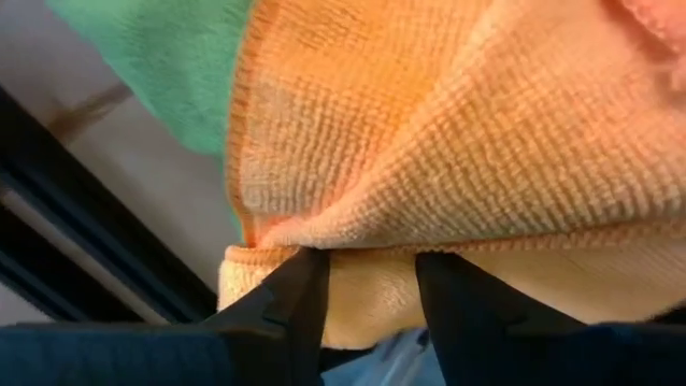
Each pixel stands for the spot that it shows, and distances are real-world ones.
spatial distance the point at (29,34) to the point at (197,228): 4.4 inches
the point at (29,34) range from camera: 5.8 inches
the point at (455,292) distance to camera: 3.0 inches
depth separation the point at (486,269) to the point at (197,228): 3.7 inches
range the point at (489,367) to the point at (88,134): 7.7 inches
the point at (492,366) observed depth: 2.5 inches
